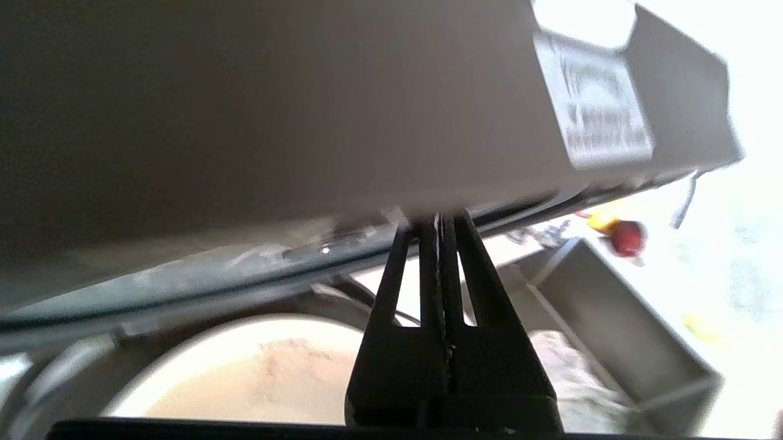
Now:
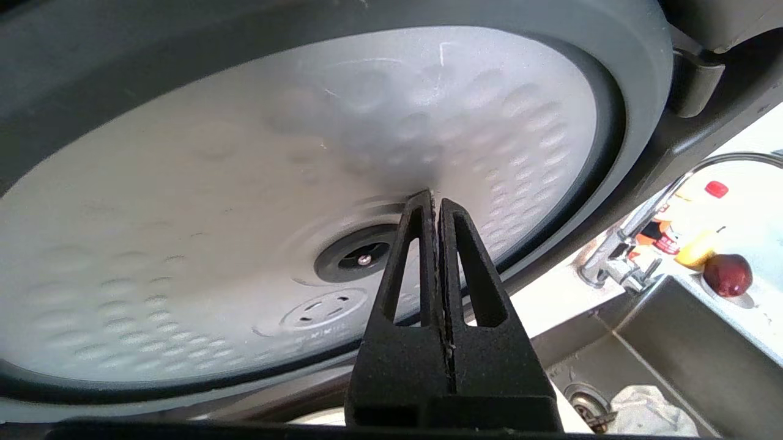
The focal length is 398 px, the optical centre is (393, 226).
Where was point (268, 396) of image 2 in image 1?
[200, 312]
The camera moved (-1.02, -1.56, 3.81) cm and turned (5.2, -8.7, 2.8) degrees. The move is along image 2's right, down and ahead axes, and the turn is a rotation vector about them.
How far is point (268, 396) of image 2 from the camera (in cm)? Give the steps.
Same point in image 1: (200, 312)
Lens distortion: small
Corrected for the turn = (200, 312) rotated by (-5.2, 8.7, -2.8) degrees = (271, 352)
Parallax in y = 352 − 396 = -44 px
Pixels from centre = 352 − 226 = 126 px
Depth = (focal length × move down − pixels from centre × move ahead) / parallax = (398 × (-1.56) − 126 × 3.81) / (-44) = (-620.88 − 480.06) / (-44) = -1100.94 / (-44) = 25.0 cm
